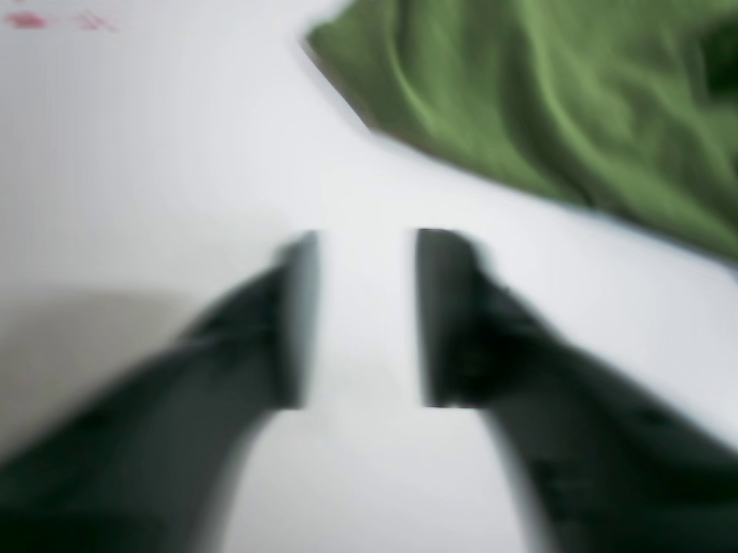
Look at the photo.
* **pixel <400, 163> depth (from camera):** 24.6 centimetres
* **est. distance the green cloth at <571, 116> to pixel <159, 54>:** 26.5 centimetres
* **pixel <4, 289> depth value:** 23.7 centimetres
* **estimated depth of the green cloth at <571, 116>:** 23.3 centimetres
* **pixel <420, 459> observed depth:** 18.9 centimetres
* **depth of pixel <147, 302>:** 22.9 centimetres
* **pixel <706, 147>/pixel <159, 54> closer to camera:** pixel <706, 147>
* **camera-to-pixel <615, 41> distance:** 24.9 centimetres
